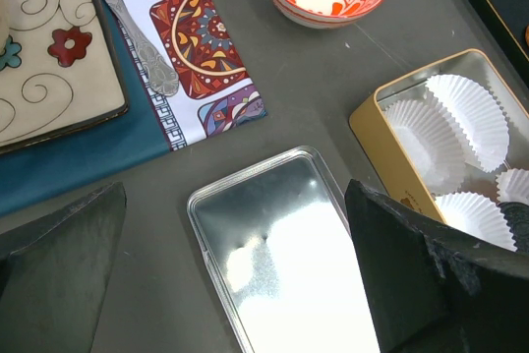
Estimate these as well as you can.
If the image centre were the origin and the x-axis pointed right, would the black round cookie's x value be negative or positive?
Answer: Positive
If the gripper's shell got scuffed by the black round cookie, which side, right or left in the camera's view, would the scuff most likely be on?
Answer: Right
